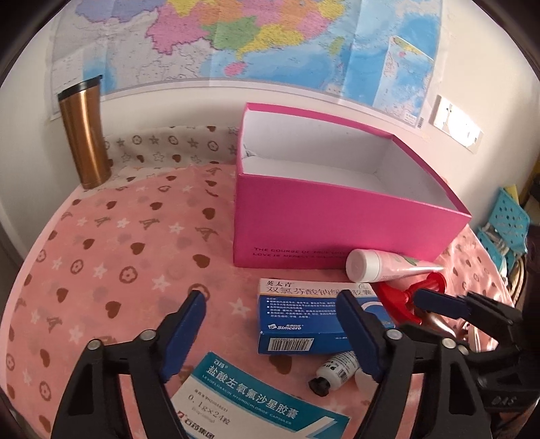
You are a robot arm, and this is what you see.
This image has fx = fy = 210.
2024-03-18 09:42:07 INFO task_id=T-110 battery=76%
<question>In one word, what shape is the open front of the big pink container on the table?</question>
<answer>Rectangular</answer>
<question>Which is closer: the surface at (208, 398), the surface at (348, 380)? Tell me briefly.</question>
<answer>The surface at (208, 398) is in front.</answer>
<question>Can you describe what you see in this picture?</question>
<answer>A black gripper reaches over a table with a pink patterned cloth, holding a large pink box, a bronze-coloured tumbler, blue and teal boxes and other small items, with a colourful map on the wall behind.</answer>
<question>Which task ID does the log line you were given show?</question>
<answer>T-110</answer>
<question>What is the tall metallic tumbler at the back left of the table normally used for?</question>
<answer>Holding drinks</answer>
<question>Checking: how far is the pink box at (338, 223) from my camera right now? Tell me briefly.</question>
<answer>It's about 167 mm away.</answer>
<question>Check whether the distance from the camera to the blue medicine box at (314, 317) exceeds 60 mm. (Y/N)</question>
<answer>Y</answer>
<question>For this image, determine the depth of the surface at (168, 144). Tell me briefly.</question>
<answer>It's about 331 mm away.</answer>
